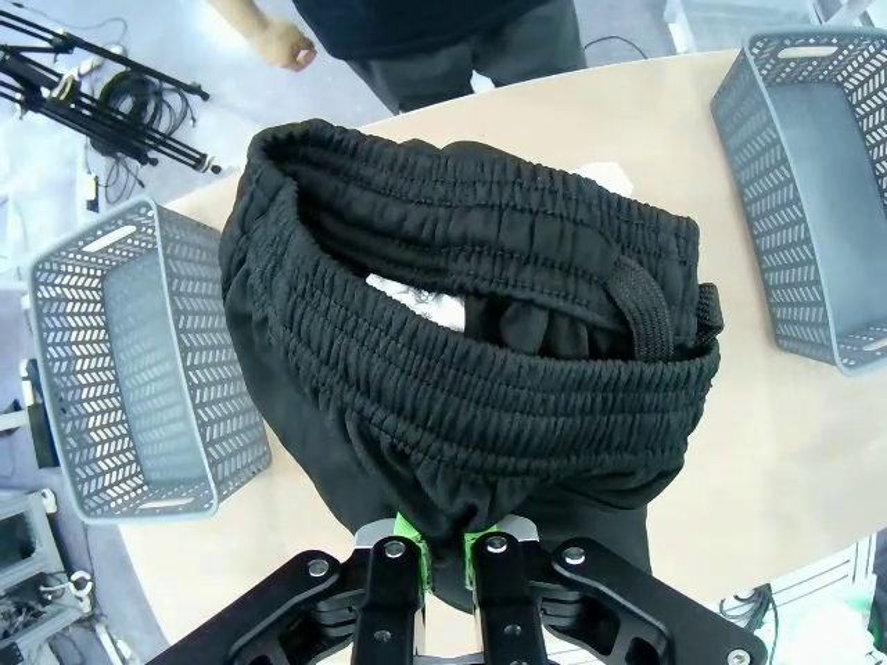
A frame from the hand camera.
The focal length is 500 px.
<question>How broad is the elastic waistband?
A) 3.7 centimeters B) 7.0 centimeters</question>
<answer>B)</answer>
